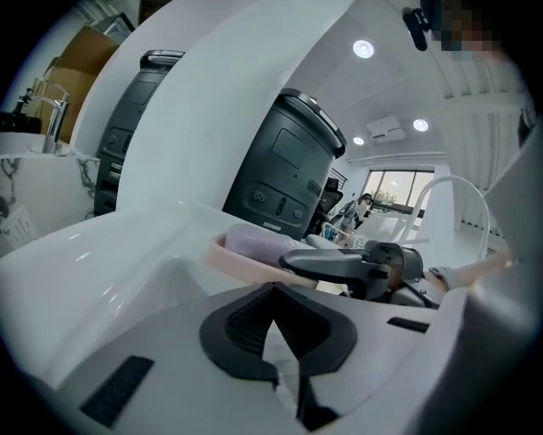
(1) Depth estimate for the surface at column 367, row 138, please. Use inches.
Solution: Roughly 179 in.
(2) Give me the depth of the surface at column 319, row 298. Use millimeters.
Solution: It's 76 mm away.
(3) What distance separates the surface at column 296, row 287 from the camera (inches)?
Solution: Somewhere near 4 in.
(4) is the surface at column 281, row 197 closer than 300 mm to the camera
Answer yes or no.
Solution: No.
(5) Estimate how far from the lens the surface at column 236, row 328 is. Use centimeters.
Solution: 6 cm from the camera.
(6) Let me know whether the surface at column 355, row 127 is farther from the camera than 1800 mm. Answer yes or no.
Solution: Yes.
